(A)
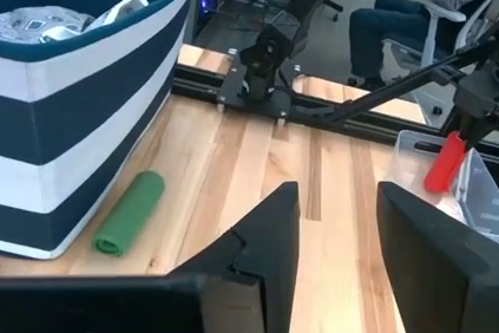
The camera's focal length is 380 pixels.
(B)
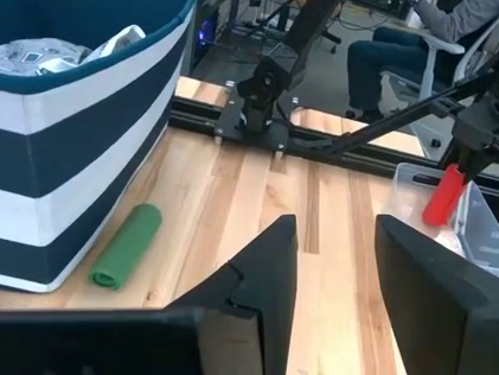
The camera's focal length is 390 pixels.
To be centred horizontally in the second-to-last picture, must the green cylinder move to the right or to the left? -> right
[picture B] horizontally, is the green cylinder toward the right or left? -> left
